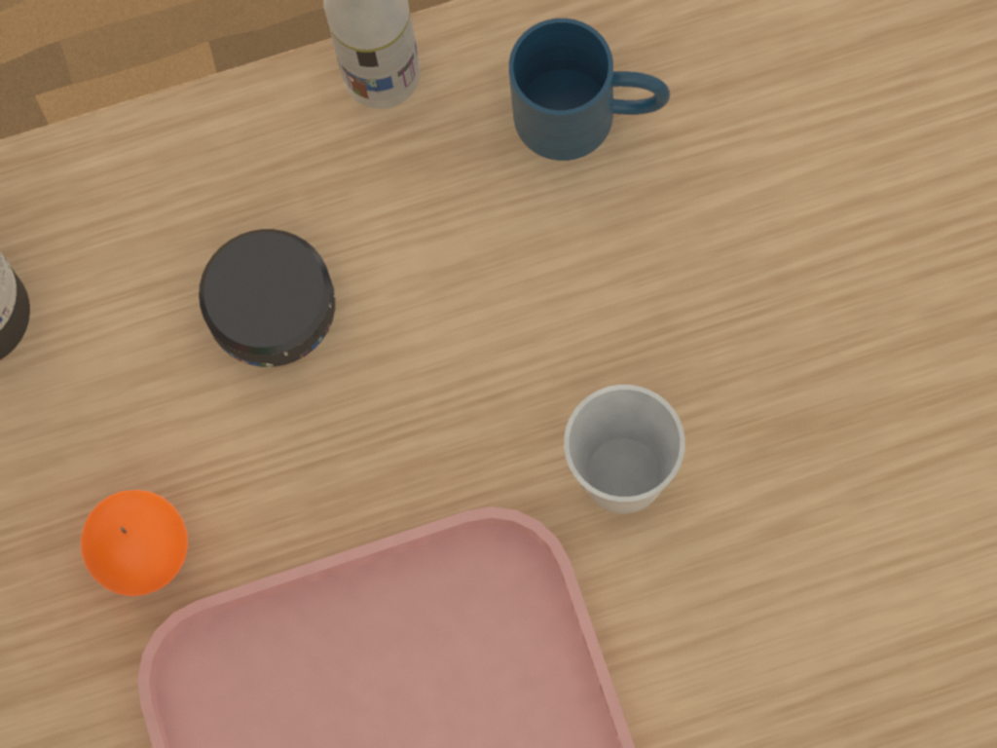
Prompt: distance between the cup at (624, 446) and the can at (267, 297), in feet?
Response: The distance of the cup at (624, 446) from the can at (267, 297) is about 0.8 feet.

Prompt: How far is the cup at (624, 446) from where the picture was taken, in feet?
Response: Along the camera's viewing axis, the cup at (624, 446) is 5.1 feet out.

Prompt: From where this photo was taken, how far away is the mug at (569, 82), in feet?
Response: The camera's distance to the mug at (569, 82) comes out to 5.3 feet.

